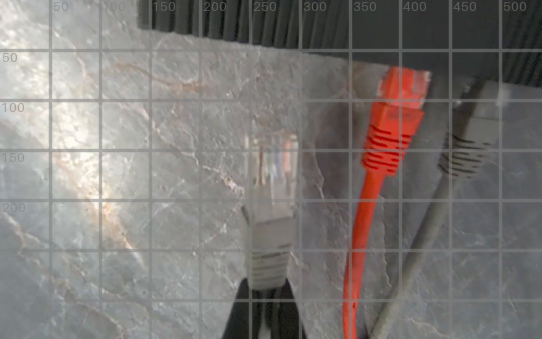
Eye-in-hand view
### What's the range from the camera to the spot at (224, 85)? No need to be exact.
I'd estimate 10 cm.

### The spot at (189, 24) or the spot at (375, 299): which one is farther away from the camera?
The spot at (375, 299).

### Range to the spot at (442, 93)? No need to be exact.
Close to 11 cm.

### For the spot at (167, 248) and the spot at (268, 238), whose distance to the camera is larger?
The farther one is the spot at (167, 248).

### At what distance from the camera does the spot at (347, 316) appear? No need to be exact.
The camera is 14 cm from the spot at (347, 316).

